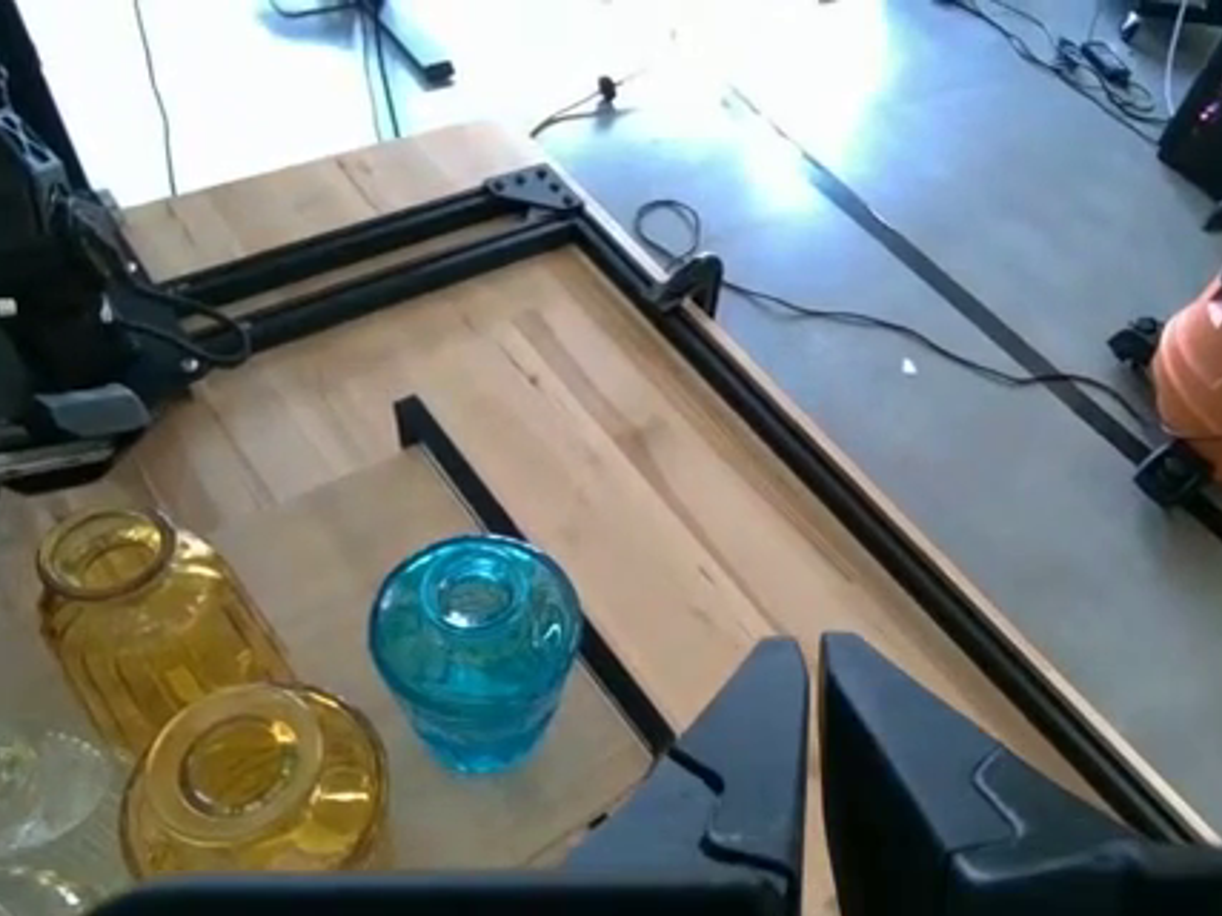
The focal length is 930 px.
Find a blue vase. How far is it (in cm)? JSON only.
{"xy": [479, 616], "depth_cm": 29.9}
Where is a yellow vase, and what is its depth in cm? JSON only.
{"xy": [161, 634], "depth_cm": 28.2}
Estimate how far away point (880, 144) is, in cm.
251.3
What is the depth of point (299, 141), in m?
2.09
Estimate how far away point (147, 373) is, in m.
0.59
